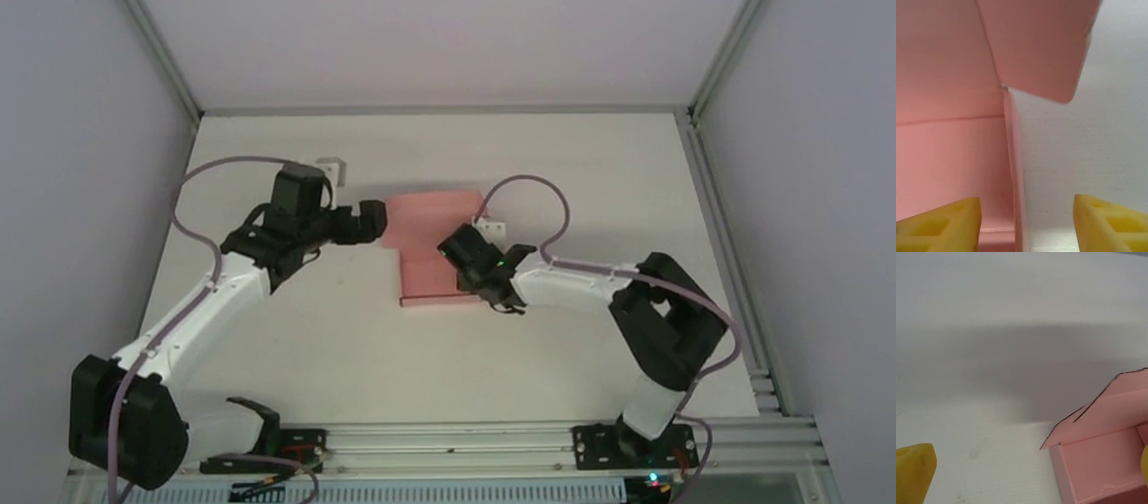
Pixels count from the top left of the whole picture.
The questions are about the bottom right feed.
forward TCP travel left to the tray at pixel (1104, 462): 14 centimetres.
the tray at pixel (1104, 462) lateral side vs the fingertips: Right.
